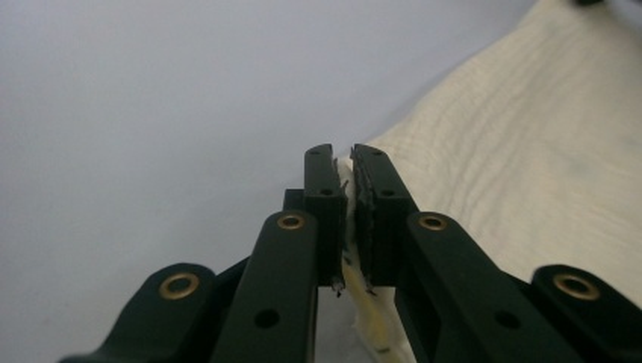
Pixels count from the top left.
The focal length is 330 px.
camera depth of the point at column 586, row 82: 8.5 in
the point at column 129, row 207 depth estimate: 5.1 in
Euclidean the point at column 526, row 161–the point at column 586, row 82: 4.0 in
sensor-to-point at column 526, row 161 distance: 6.7 in
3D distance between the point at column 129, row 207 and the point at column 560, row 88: 9.9 in
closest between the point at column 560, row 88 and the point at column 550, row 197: the point at column 550, row 197
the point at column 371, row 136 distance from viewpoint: 6.5 in
